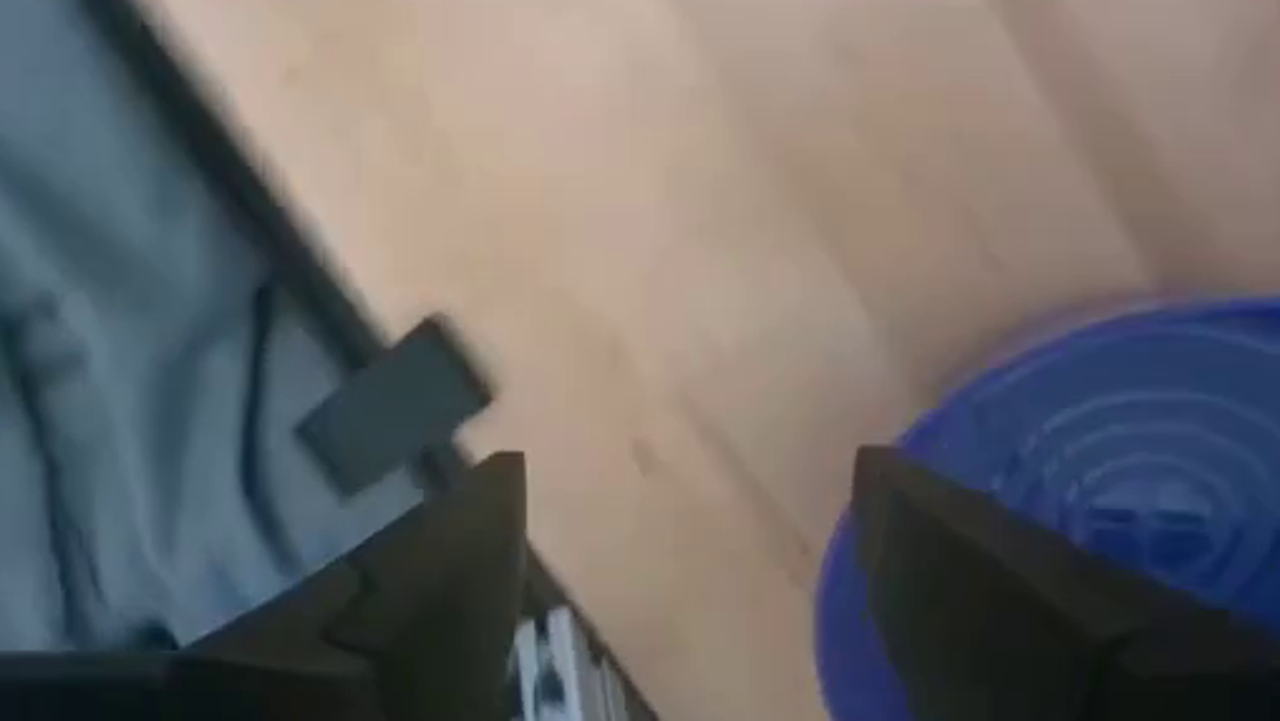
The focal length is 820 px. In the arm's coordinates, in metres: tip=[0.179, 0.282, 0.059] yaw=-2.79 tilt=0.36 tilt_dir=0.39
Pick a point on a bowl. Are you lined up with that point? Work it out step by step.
Bowl: at (1180, 540)
Spot straight below the gripper: (789, 322)
Error right in the picture ≈ 0.077 m
Error up in the picture ≈ -0.032 m
Picture right, in the arm's axes = (cos(yaw), sin(yaw)) = (cos(-2.79), sin(-2.79)) = (-0.939, -0.344)
Picture up, in the arm's axes = (-sin(yaw), cos(yaw)) = (0.344, -0.939)
Move = error right × picture right + error up × picture up = 0.077 × (-0.939, -0.344) + (-0.032) × (0.344, -0.939) = (-0.083, 0.004) m
New position = tip + move = (0.179, 0.282) + (-0.083, 0.004) = (0.096, 0.286) m
Distance to move = √((-0.083)² + 0.004²) = 0.083 m
Lined up (within 0.02 m)? 0.083 ≥ 0.02, so no
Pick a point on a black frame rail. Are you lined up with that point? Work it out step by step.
Black frame rail: at (205, 132)
Spot straight below the gripper: (789, 322)
Error right in the picture ≈ -0.148 m
Error up in the picture ≈ 0.033 m
Picture right, in the arm's axes = (cos(yaw), sin(yaw)) = (cos(-2.79), sin(-2.79)) = (-0.939, -0.344)
Picture up, in the arm's axes = (-sin(yaw), cos(yaw)) = (0.344, -0.939)
Move = error right × picture right + error up × picture up = -0.148 × (-0.939, -0.344) + 0.033 × (0.344, -0.939) = (0.150, 0.020) m
New position = tip + move = (0.179, 0.282) + (0.150, 0.020) = (0.329, 0.302) m
Distance to move = √(0.150² + 0.020²) = 0.151 m
Lined up (within 0.02 m)? 0.151 ≥ 0.02, so no
